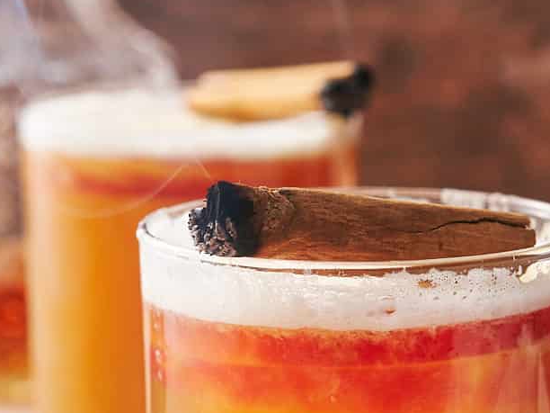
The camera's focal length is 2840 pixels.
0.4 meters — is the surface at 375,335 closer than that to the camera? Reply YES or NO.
NO.
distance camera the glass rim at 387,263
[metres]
Approx. 0.513 meters.
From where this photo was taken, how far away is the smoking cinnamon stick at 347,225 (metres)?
Approx. 0.524 meters.
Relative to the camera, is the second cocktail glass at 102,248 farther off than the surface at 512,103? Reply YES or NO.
NO.
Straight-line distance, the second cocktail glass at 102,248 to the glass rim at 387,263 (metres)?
Approx. 0.168 meters.
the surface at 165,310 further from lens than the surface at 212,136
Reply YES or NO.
NO.
